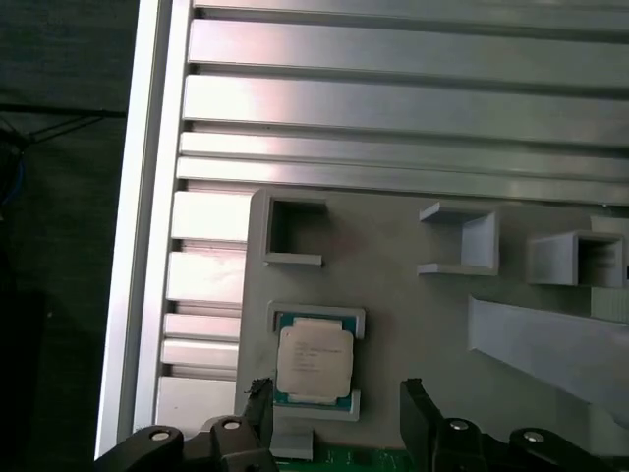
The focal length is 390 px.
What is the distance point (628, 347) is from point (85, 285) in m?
1.223

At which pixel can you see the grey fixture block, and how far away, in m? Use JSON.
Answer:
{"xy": [413, 325], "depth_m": 0.241}

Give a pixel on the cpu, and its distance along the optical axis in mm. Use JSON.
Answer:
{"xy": [313, 363], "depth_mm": 224}

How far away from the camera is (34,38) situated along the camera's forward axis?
115.4 cm

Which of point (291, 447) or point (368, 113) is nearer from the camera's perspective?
point (291, 447)

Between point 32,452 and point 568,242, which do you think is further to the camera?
point 32,452

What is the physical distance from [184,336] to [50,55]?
129.2cm

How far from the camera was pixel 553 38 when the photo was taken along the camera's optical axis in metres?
0.261

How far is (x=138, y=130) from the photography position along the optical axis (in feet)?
0.849

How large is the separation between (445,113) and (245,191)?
5.61 inches

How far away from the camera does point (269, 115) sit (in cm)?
25.9

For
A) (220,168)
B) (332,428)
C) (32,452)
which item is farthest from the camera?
(32,452)

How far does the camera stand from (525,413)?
0.237 m

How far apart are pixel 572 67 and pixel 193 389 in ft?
1.073

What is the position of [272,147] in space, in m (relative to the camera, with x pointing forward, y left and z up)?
(0.258, 0.026, 0.061)

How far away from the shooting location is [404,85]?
26.2cm

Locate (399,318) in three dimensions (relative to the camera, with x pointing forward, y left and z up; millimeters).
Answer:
(241, -54, -48)

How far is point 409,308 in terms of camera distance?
242mm

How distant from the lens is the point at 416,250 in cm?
24.5
